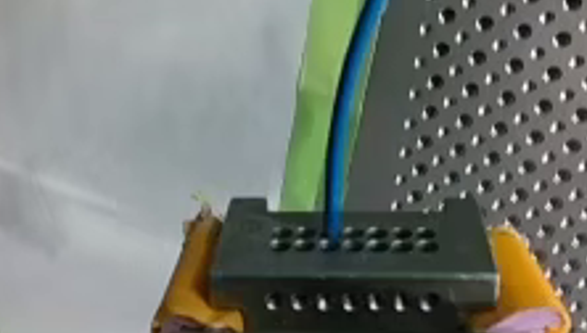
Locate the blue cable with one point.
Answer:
[347,64]

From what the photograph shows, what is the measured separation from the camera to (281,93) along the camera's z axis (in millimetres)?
478

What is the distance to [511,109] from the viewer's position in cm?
42.9

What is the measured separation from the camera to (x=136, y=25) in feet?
1.62

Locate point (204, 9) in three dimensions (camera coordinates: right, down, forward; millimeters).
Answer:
(-52, -92, 467)

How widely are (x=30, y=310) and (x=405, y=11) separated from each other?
449 mm

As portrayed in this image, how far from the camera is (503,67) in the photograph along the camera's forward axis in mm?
417

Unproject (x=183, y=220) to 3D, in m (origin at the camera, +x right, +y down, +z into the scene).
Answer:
(-0.077, 0.038, 0.567)

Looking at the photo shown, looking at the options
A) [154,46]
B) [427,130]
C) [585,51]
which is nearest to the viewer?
[585,51]

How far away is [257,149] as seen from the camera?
0.51 m

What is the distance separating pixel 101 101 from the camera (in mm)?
546

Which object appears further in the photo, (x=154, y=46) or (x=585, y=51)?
(x=154, y=46)

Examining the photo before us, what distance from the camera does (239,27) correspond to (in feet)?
1.52

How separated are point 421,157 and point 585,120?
95mm

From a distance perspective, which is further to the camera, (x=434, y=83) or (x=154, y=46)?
(x=154, y=46)

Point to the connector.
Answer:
(355, 257)

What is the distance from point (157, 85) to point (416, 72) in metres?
0.17

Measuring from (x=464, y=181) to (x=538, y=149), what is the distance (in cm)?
4.9

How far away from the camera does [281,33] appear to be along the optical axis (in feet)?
1.49
